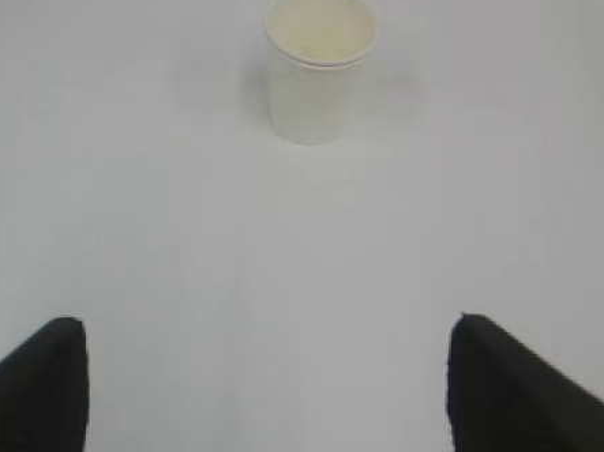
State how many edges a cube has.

Twelve edges

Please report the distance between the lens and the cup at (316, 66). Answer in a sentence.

The distance from the camera to the cup at (316, 66) is 39.8 centimeters.

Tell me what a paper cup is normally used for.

A paper cup is normally used for holding drinks.

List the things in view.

A white cup on a plain white surface and two dark gripper fingers are in view.

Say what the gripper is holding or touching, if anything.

Nothing

